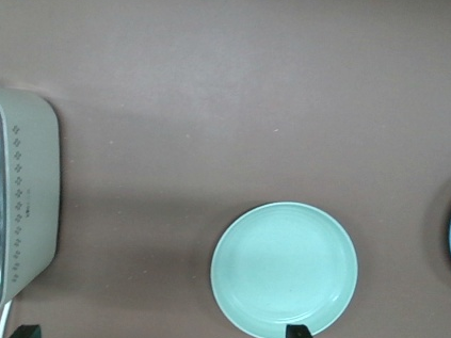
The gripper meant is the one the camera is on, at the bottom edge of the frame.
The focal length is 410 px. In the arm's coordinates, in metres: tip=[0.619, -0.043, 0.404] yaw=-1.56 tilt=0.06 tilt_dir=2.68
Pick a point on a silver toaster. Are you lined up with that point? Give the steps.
Silver toaster: pixel (22, 199)
Going straight down, the gripper lands at: (192, 179)
Error right in the picture ≈ -0.178 m
Error up in the picture ≈ 0.001 m
Picture right, in the arm's axes = (cos(yaw), sin(yaw)) = (cos(-1.56), sin(-1.56)) = (0.011, -1.000)
Picture up, in the arm's axes = (-sin(yaw), cos(yaw)) = (1.000, 0.011)
Move = error right × picture right + error up × picture up = -0.178 × (0.011, -1.000) + 0.001 × (1.000, 0.011) = (-0.001, 0.178) m
New position = tip + move = (0.619, -0.043) + (-0.001, 0.178) = (0.618, 0.135) m
Distance to move = √((-0.001)² + 0.178²) = 0.178 m
Lined up (within 0.02 m)? 0.178 ≥ 0.02, so no
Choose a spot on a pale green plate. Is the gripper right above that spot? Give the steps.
Pale green plate: pixel (284, 269)
Going straight down, the gripper lands at: (192, 179)
Error right in the picture ≈ 0.127 m
Error up in the picture ≈ -0.128 m
Picture right, in the arm's axes = (cos(yaw), sin(yaw)) = (cos(-1.56), sin(-1.56)) = (0.011, -1.000)
Picture up, in the arm's axes = (-sin(yaw), cos(yaw)) = (1.000, 0.011)
Move = error right × picture right + error up × picture up = 0.127 × (0.011, -1.000) + (-0.128) × (1.000, 0.011) = (-0.127, -0.128) m
New position = tip + move = (0.619, -0.043) + (-0.127, -0.128) = (0.492, -0.171) m
Distance to move = √((-0.127)² + (-0.128)²) = 0.180 m
Lined up (within 0.02 m)? 0.180 ≥ 0.02, so no
